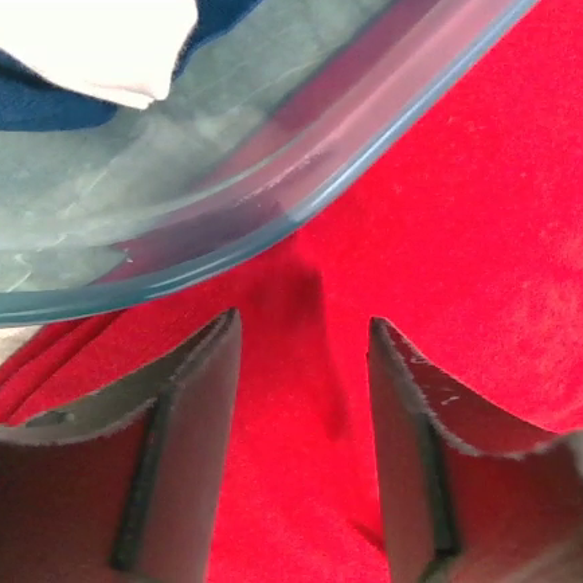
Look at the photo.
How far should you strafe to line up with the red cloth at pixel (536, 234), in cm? 10.8 centimeters to the right
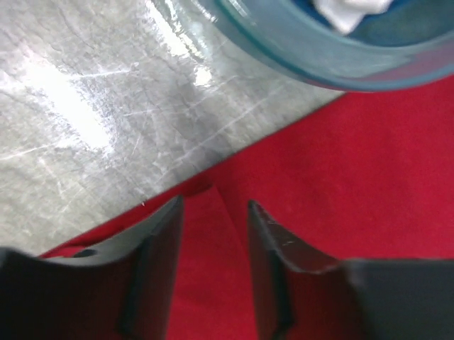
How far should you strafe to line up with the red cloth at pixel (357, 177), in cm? 10.3 centimeters to the right
